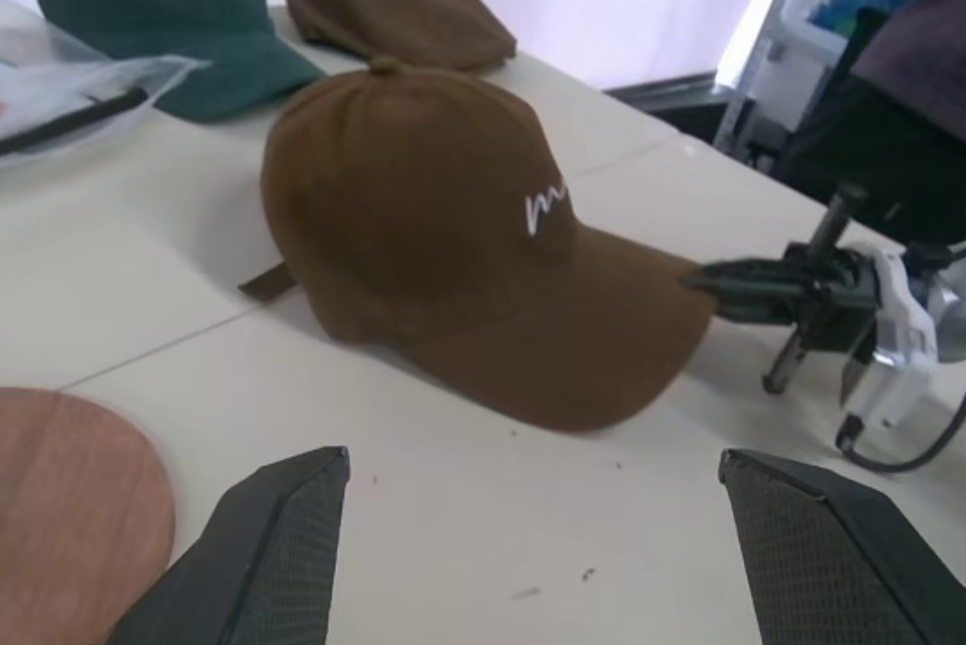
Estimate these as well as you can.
For someone standing opposite the camera and facing it, is the brim to their left or right of the brown corduroy baseball cap located at (x=427, y=230)?
Answer:
left
Which way should I push the brown corduroy baseball cap located at (x=427, y=230) to get it closer to the brim: left or right, from the camera's view?
Answer:
right
